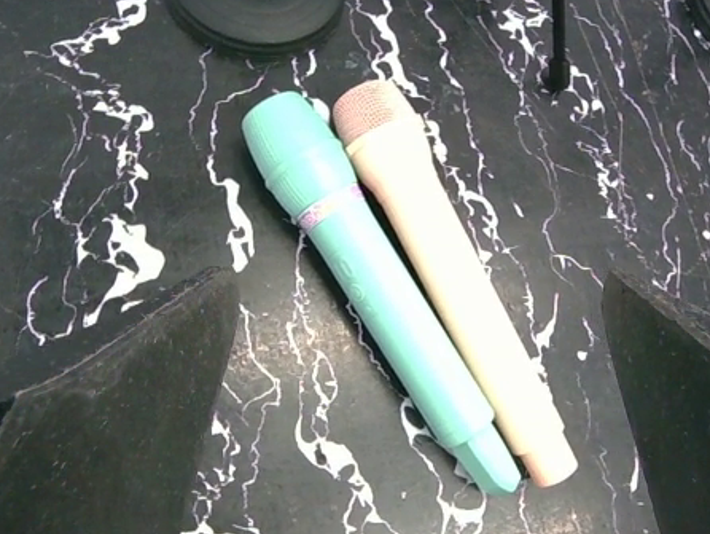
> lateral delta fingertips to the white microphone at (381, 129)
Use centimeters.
left: 2.3cm
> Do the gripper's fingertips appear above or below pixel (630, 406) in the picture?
above
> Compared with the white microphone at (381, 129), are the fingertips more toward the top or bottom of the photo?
bottom
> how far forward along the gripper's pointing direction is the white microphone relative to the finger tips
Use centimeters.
16.2cm
